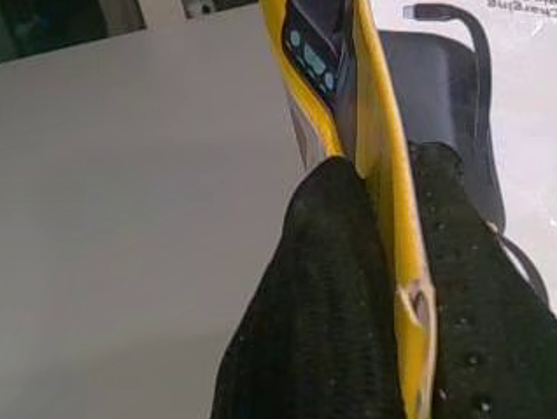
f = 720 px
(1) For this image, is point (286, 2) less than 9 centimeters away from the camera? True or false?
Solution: False
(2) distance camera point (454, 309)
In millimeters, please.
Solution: The distance from the camera to point (454, 309) is 65 millimeters.
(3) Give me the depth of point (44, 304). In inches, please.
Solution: Relative to the camera, point (44, 304) sits at a depth of 12.0 inches.
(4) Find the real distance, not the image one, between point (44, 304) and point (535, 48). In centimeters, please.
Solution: Taking depth into account, point (44, 304) and point (535, 48) are 22.9 centimeters apart.
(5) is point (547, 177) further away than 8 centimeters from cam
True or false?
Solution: True
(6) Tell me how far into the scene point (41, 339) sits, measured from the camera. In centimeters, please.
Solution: Point (41, 339) lies at roughly 28.2 centimeters from the camera.
